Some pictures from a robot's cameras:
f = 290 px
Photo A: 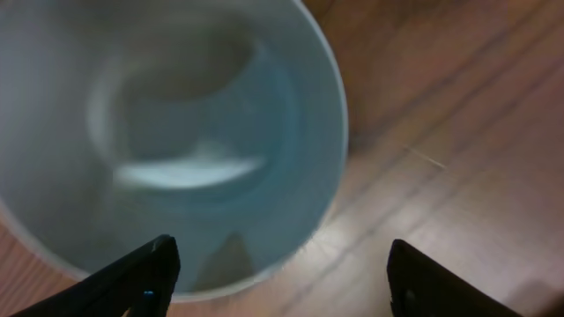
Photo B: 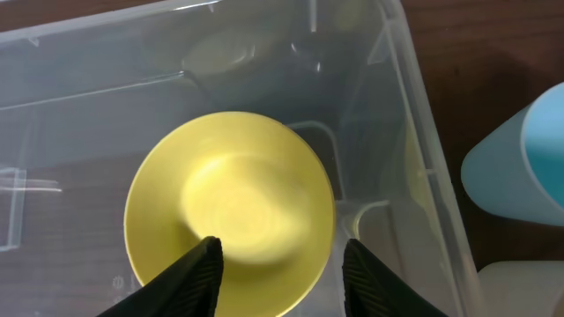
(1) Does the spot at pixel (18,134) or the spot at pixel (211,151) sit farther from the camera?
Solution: the spot at pixel (18,134)
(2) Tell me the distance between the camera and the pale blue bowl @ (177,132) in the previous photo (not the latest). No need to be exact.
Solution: 5 inches
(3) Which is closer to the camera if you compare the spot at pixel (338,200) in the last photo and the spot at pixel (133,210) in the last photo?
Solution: the spot at pixel (133,210) in the last photo
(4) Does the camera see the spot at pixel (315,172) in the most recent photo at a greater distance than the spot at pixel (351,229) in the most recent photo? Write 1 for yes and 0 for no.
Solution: 0
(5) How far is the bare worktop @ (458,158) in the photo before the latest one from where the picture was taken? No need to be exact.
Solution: 6 inches
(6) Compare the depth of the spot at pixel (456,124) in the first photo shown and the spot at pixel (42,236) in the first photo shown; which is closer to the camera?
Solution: the spot at pixel (42,236) in the first photo shown
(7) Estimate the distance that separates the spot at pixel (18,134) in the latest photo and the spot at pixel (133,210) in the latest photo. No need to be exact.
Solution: 5 inches
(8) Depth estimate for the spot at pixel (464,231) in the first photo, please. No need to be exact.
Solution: 6 inches
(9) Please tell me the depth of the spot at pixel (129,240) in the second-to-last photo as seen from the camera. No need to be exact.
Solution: 5 inches
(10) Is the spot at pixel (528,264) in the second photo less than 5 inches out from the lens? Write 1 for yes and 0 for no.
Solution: 0
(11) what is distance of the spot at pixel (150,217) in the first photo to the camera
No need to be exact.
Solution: 5 inches
